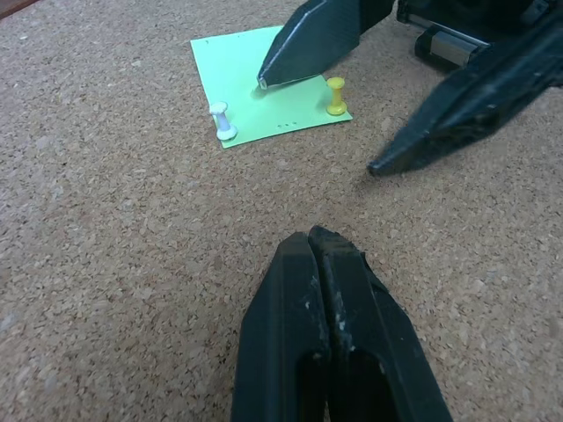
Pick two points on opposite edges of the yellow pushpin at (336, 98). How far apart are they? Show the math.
Real span ≈ 1.4 cm
Edge pixels: (336, 77), (336, 115)
Apparent span = 115 − 77 = 38 px
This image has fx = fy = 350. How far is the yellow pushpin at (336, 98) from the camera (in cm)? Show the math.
Depth = focal length × real span / apparent span = 350 × 1.4 / 38 = 12.9 cm
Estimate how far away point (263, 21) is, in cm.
17.4
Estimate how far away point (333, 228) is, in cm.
11.0
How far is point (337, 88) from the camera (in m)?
0.130
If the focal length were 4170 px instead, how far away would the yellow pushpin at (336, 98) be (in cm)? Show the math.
Depth = focal length × real span / apparent span = 4170 × 1.4 / 38 = 153.6 cm
